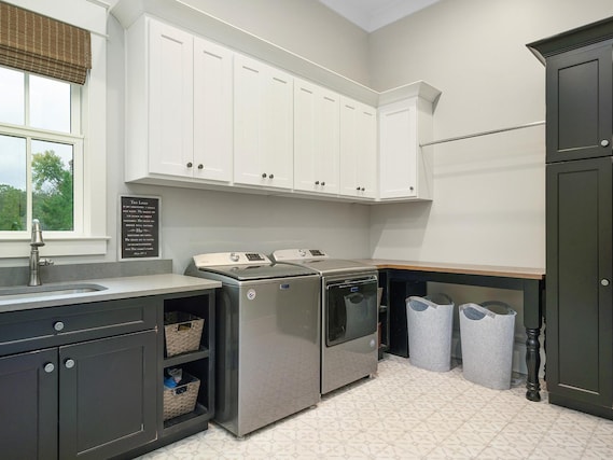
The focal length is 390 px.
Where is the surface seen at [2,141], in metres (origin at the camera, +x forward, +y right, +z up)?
(2.08, -1.68, 0.49)

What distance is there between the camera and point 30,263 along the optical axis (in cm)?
199

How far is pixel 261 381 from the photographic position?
88.6 inches

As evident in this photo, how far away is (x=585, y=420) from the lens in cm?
245

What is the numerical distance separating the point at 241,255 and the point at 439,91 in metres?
2.49

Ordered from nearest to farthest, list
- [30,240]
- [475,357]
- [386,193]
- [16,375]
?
[16,375] → [30,240] → [475,357] → [386,193]

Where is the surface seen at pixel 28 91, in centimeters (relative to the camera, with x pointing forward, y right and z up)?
(217, -160, 80)

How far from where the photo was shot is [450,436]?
223cm

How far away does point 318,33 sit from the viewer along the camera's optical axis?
380 cm

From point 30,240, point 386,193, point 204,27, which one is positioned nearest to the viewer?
point 30,240

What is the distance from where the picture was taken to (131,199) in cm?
245

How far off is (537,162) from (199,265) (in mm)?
2801

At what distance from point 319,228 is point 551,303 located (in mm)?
1950

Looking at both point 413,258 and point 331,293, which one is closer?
point 331,293

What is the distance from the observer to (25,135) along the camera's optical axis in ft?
7.03

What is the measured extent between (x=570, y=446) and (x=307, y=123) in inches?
105

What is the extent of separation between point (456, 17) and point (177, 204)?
3.13m

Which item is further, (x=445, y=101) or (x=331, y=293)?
(x=445, y=101)

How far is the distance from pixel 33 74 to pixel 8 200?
729 mm

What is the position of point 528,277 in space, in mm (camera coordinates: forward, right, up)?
(2758, 1545, -331)

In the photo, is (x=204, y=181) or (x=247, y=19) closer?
(x=204, y=181)

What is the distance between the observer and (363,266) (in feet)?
10.0

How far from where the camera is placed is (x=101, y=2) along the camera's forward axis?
2.29m
